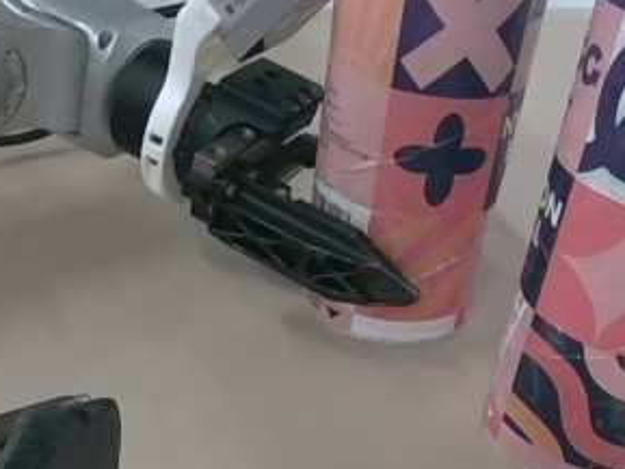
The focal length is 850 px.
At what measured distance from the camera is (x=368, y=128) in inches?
11.21

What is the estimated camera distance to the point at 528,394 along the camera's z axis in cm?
24.6

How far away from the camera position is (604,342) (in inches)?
8.82

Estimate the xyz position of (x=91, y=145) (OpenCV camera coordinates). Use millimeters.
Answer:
(-88, -34, 344)

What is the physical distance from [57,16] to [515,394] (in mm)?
215

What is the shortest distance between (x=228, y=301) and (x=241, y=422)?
0.068 m

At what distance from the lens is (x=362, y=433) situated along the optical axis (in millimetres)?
260

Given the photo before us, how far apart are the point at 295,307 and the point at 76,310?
0.079 metres

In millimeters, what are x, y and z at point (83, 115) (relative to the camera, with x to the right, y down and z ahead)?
(-89, -45, 338)

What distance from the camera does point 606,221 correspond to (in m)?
0.214

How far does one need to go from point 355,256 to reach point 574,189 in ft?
0.291

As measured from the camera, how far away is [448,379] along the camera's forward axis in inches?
11.35

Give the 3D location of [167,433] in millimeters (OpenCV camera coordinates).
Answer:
(-44, 60, 252)

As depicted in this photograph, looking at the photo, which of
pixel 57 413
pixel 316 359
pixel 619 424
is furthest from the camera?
pixel 316 359

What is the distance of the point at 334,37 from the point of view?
0.289 meters

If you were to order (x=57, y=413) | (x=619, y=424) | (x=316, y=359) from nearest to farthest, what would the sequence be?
(x=57, y=413), (x=619, y=424), (x=316, y=359)

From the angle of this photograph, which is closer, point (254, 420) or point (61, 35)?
point (254, 420)

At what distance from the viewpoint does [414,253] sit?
0.298 m

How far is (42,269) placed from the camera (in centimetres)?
32.3

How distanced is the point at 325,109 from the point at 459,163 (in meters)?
0.050

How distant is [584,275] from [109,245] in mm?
195

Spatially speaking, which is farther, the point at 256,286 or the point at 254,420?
the point at 256,286

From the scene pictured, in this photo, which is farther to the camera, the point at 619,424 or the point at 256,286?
the point at 256,286
